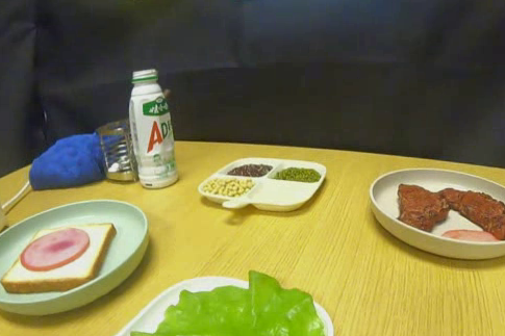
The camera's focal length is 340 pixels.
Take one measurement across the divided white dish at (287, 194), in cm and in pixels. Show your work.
Real size ≈ 17.4 cm
Opposite edges: (203, 181), (320, 187)
Size in the image = √((320 − 203)² + (187 − 181)²) = 117 px
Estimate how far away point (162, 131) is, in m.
0.486
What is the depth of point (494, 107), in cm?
50.4
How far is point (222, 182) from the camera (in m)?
0.489
